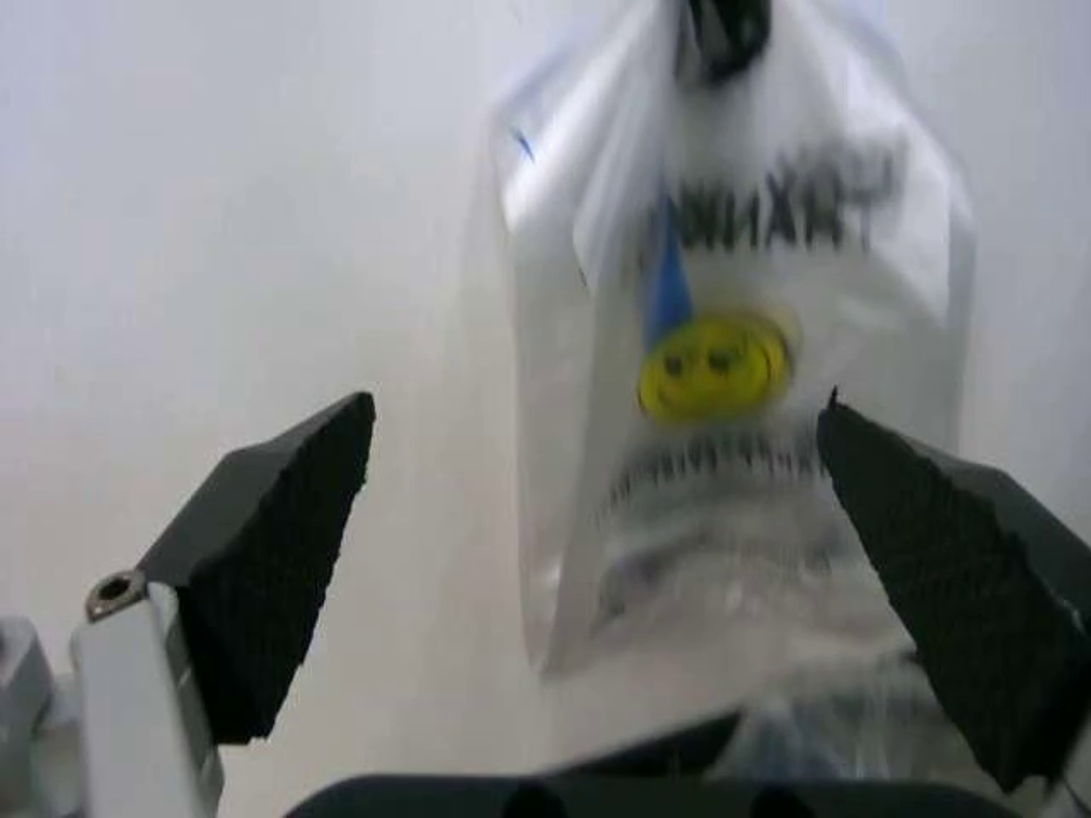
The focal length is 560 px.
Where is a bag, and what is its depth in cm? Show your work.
Location: (740, 247)
Edges: (516, 338), (967, 314)
Size in pixels = √((967 - 516)² + (338 - 314)²) = 452 px
Actual size ≈ 30.1 cm
Distance from the camera = focal length · actual size / size in pixels = 560 · 30.1 / 452 = 37.3 cm
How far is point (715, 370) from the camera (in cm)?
41.4
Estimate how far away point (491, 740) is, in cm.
50.3
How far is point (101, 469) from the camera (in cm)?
38.9
